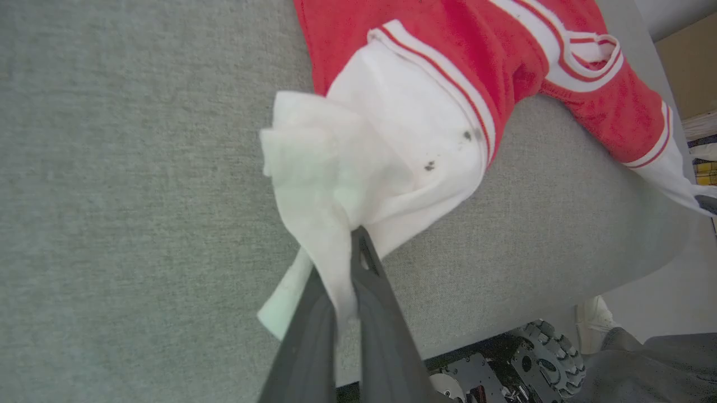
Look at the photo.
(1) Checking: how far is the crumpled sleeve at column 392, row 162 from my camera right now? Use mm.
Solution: About 87 mm.
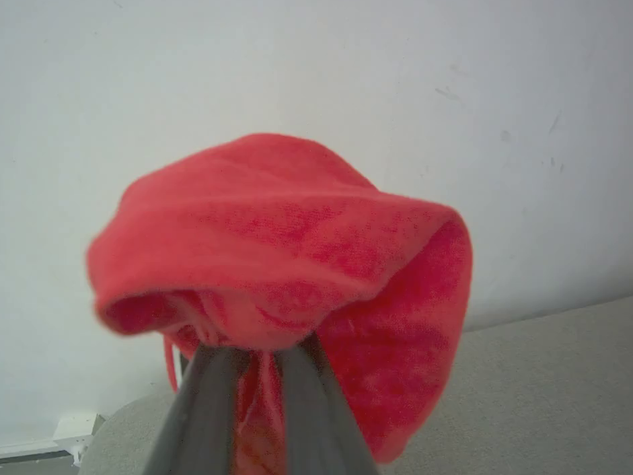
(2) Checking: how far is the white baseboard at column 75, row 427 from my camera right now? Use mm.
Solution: About 597 mm.
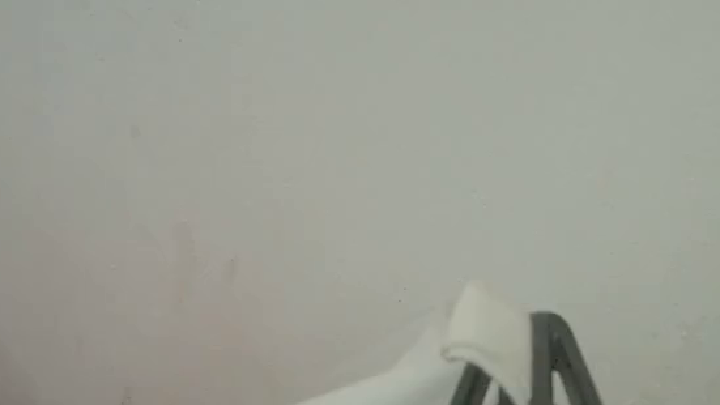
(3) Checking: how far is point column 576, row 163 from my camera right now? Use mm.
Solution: About 213 mm.
